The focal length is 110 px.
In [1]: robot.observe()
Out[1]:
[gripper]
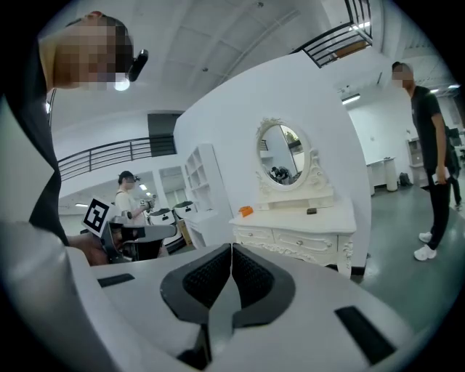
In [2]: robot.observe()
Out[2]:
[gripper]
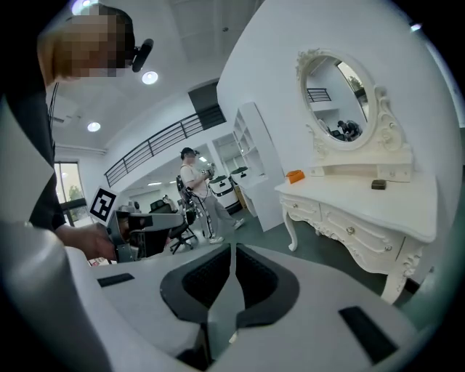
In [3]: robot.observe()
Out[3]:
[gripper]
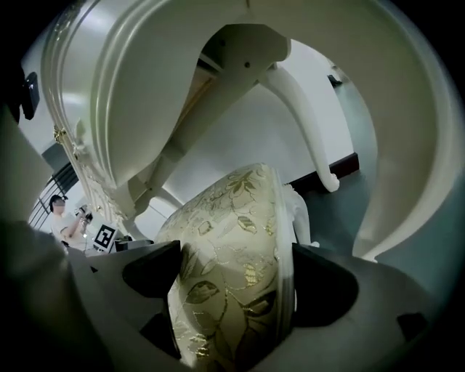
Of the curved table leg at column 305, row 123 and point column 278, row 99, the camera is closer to the curved table leg at column 305, row 123.
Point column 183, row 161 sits 59 cm from the camera.
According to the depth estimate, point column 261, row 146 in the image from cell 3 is 45 cm from the camera.
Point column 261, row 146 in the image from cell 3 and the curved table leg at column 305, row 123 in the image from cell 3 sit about 21 cm from each other.
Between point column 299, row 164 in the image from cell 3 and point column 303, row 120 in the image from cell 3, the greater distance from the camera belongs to point column 299, row 164 in the image from cell 3.
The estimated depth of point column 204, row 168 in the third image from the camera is 60 cm.
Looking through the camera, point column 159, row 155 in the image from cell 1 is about 312 cm away.
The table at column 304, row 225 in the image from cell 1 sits 51 cm from the camera.
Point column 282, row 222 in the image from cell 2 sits 159 cm from the camera.
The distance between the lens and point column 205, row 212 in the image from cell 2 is 177 cm.
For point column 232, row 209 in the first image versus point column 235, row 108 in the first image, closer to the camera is point column 235, row 108 in the first image.
